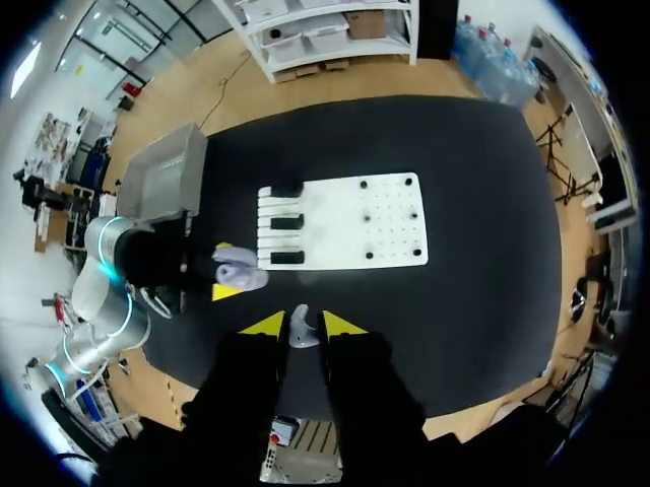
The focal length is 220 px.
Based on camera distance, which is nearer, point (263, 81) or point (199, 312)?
point (199, 312)

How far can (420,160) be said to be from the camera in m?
0.337

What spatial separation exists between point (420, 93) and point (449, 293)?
1429mm

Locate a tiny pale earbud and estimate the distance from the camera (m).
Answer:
[301,327], 0.103 m

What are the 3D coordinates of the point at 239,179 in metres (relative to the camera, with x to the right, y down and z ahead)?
(-0.156, -0.124, 0.431)

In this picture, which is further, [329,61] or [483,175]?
[329,61]

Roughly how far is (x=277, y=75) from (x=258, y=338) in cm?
191.1

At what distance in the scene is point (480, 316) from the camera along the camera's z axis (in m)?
0.275

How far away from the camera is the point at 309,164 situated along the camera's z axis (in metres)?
0.393

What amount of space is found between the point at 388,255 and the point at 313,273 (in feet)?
0.426

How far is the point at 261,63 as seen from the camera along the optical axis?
1198 mm

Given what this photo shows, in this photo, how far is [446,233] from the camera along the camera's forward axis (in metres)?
0.313

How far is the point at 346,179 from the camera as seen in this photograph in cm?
36.5

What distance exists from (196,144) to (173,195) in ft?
0.532

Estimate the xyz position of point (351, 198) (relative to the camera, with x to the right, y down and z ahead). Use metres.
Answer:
(0.068, -0.066, 0.358)

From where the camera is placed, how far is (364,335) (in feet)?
0.284

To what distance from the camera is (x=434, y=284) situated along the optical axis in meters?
0.309

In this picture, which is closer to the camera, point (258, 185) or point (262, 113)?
point (258, 185)
